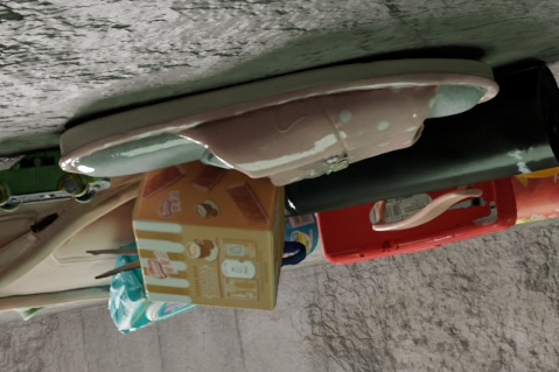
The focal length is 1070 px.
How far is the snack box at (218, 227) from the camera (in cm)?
75.4
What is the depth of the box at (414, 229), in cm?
106.3
